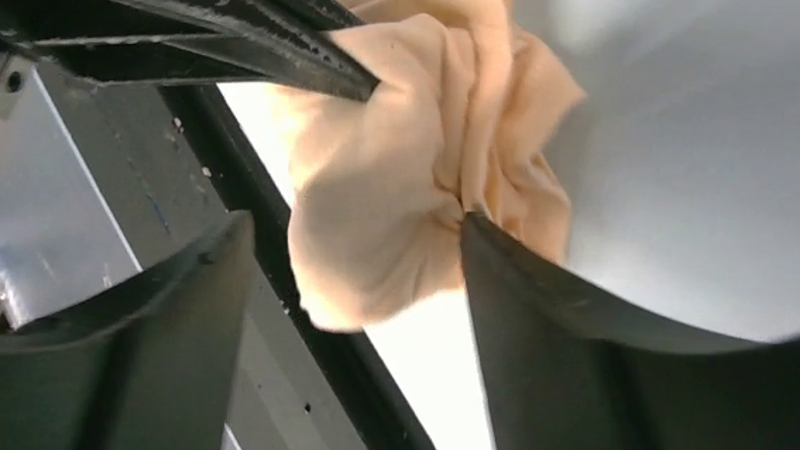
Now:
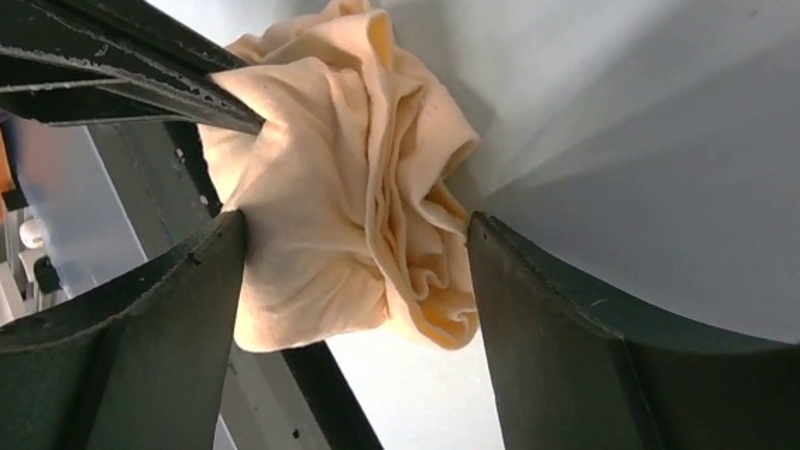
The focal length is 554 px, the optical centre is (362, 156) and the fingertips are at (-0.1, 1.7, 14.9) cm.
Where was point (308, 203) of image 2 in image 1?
[414, 167]
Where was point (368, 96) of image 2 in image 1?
[478, 55]
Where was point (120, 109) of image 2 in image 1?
[195, 68]
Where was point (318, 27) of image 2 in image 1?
out of view
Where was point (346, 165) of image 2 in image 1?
[450, 127]
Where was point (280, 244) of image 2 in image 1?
[379, 214]
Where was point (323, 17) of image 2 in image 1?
out of view
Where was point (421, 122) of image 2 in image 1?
[526, 82]
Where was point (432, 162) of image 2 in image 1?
[538, 123]
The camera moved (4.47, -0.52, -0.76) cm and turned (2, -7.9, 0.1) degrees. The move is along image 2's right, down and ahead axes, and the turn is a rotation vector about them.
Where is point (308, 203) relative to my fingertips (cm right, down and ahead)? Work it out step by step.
Match in image 1: (414, 167)
Lens distortion: small
Without the rotation = (414, 167) rotated by (-2, 7.9, -0.1) degrees = (493, 187)
Shift in x = 493 - 308 = 185 px
Pixels from centre = 493 - 362 = 131 px
Depth = (focal length · move right - pixels from centre · move ahead) / shift = (554 · 4.47 - 131 · (-0.76)) / 185 = (2476.38 - (-99.56)) / 185 = 2575.94 / 185 = 13.9 cm
Right of the camera = (x - centre x) · depth / focal length = (308 - 362) · 13.9 / 554 = -1.4 cm
Down from the camera = (y - centre y) · depth / focal length = (203 - 156) · 13.9 / 554 = 1.2 cm
From the fingertips = (right, down, depth) - fingertips = (-1.4, 1.2, 13.9) - (-0.1, 1.7, 14.9) = (-1.3, -0.5, -1.0) cm
Between the fingers? maybe
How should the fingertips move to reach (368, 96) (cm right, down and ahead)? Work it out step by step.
Match in image 1: (478, 55)
Lens distortion: small
Without the rotation = (478, 55) rotated by (-2, 7.9, -0.1) degrees = (560, 71)
Shift in x = 560 - 368 = 192 px
Pixels from centre = 560 - 362 = 198 px
Depth = (focal length · move right - pixels from centre · move ahead) / shift = (554 · 4.47 - 198 · (-0.76)) / 192 = (2476.38 - (-150.48)) / 192 = 2626.86 / 192 = 13.7 cm
Right of the camera = (x - centre x) · depth / focal length = (368 - 362) · 13.7 / 554 = 0.1 cm
Down from the camera = (y - centre y) · depth / focal length = (96 - 156) · 13.7 / 554 = -1.5 cm
From the fingertips = (right, down, depth) - fingertips = (0.1, -1.5, 13.7) - (-0.1, 1.7, 14.9) = (0.2, -3.2, -1.2) cm
Between the fingers? no
